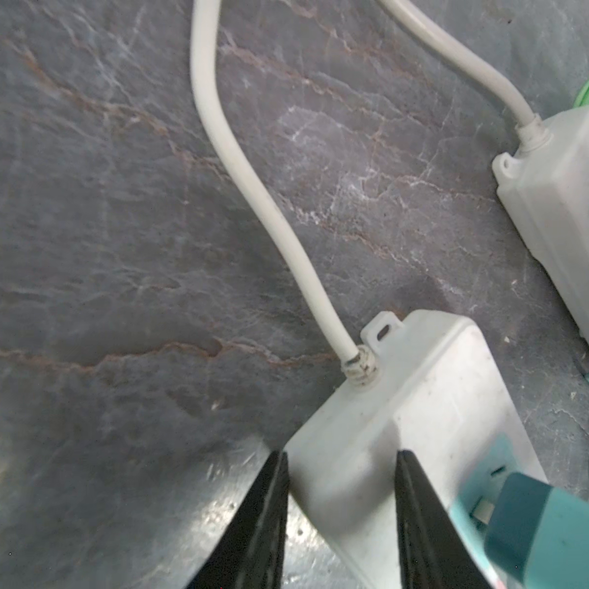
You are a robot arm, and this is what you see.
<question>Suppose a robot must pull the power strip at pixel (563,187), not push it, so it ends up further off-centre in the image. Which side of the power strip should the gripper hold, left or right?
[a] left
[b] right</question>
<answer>b</answer>
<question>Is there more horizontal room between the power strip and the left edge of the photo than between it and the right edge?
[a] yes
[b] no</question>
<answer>a</answer>
